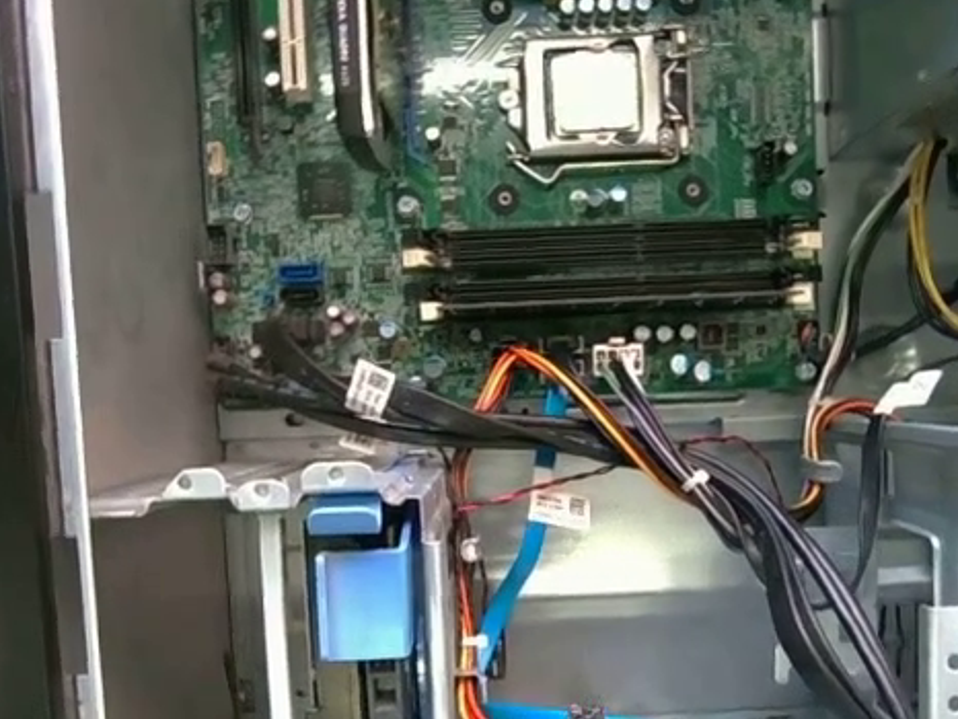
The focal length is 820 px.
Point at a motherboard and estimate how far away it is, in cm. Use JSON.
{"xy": [477, 144], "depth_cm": 32.2}
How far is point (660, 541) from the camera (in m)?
0.351
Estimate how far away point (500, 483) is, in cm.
29.7
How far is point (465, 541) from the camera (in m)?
0.272
